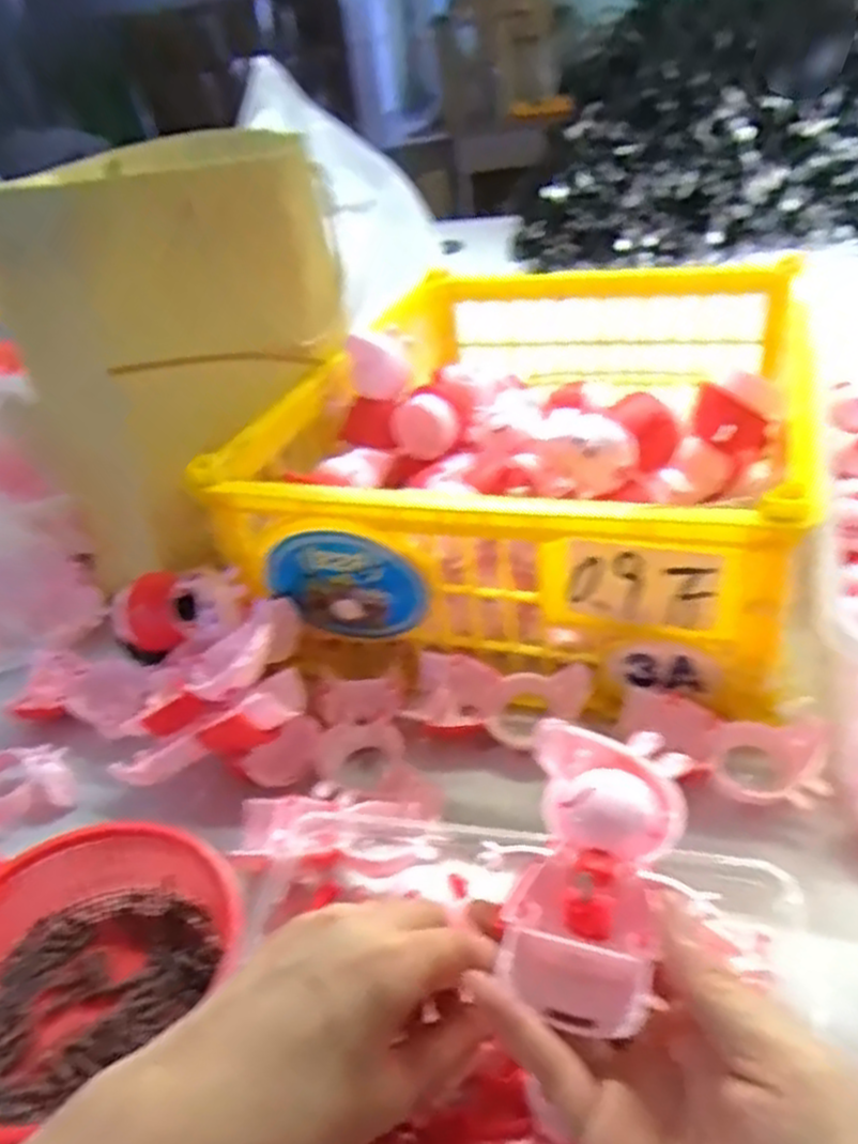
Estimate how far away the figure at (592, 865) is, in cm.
29.3
